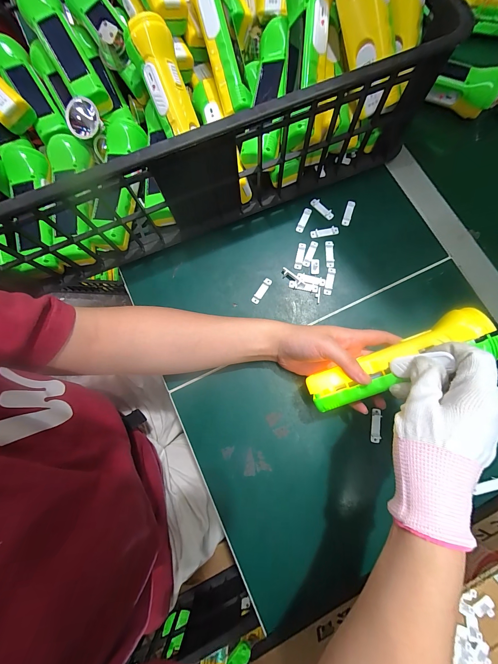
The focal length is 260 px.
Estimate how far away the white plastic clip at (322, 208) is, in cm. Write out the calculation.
Edge pixels: (311, 200), (333, 218)
Real size ~ 3.8 cm
Size in the image = sqrt((333 - 311)**2 + (218 - 200)**2) = 28 px
Distance from the camera = focal length * real size / size in the image = 260 * 3.8 / 28 = 35.3 cm
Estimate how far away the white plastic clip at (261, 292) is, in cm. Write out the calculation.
Edge pixels: (269, 278), (253, 303)
Real size ~ 3.8 cm
Size in the image = sqrt((269 - 253)**2 + (303 - 278)**2) = 30 px
Distance from the camera = focal length * real size / size in the image = 260 * 3.8 / 30 = 32.9 cm
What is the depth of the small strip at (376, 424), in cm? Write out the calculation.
Edge pixels: (376, 408), (375, 443)
Real size ~ 4.0 cm
Size in the image = sqrt((376 - 375)**2 + (443 - 408)**2) = 35 px
Distance from the camera = focal length * real size / size in the image = 260 * 4.0 / 35 = 29.7 cm
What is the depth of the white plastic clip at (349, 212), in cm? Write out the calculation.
Edge pixels: (352, 200), (344, 226)
Real size ~ 3.6 cm
Size in the image = sqrt((352 - 344)**2 + (226 - 200)**2) = 27 px
Distance from the camera = focal length * real size / size in the image = 260 * 3.6 / 27 = 34.7 cm
